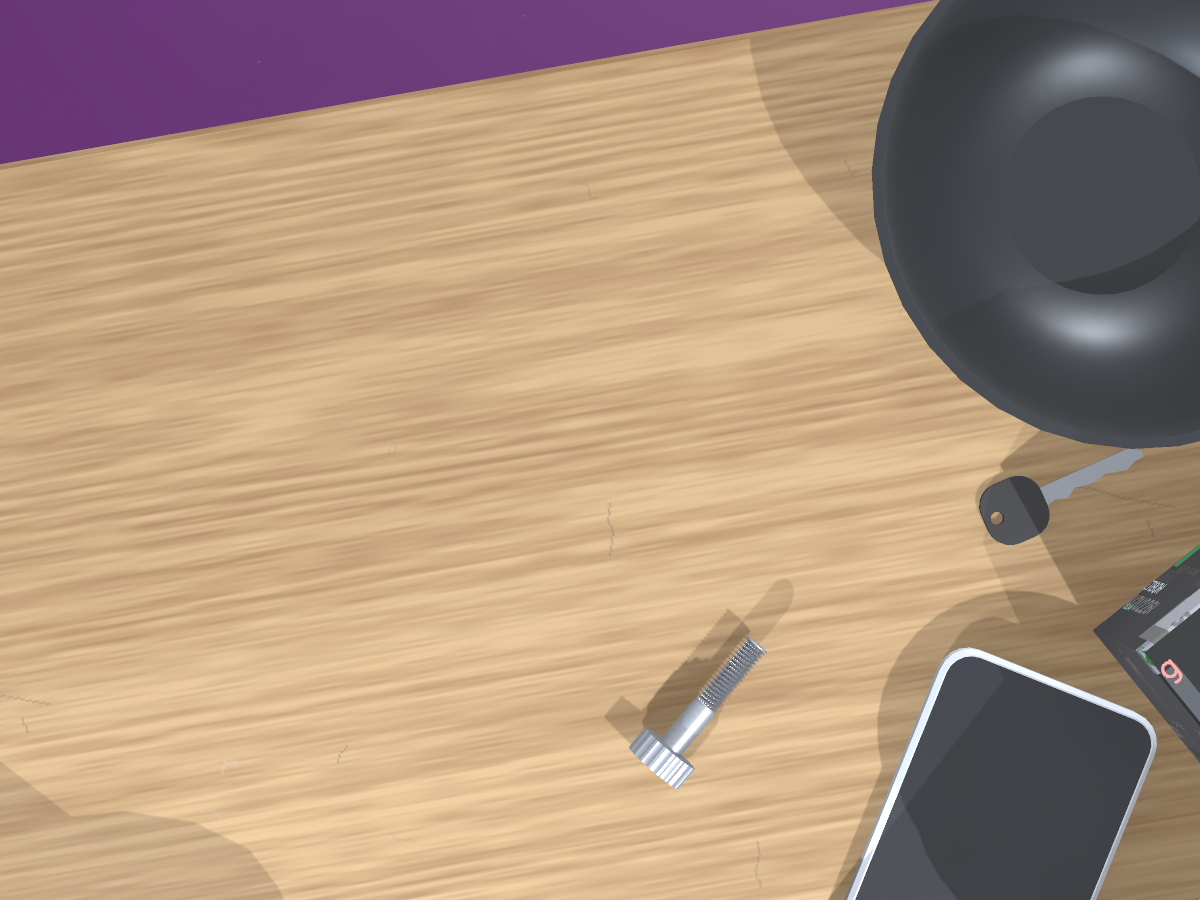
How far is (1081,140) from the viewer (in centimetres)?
79.1

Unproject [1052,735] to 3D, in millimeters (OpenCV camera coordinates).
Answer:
(135, 85, 790)

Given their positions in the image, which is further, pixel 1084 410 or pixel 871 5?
pixel 871 5

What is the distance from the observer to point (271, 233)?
0.795 m

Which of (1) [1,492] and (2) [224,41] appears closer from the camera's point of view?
(1) [1,492]

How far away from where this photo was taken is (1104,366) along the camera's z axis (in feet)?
2.560

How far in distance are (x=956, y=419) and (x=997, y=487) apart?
0.078 ft

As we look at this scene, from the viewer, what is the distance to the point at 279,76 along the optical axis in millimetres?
1522

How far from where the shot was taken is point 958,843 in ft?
2.593

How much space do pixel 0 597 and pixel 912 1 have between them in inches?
33.97

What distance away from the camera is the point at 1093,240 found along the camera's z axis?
31.16 inches

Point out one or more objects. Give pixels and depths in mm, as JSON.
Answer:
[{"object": "bolt", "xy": [693, 720], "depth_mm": 784}]

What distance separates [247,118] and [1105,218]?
32.33 inches

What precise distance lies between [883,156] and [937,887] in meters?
0.220

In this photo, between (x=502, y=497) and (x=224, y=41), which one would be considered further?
(x=224, y=41)

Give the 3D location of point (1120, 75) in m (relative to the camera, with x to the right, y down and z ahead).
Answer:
(0.155, -0.111, 0.789)

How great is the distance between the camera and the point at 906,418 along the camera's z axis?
79.6 cm

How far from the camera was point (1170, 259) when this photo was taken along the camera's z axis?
79.1cm
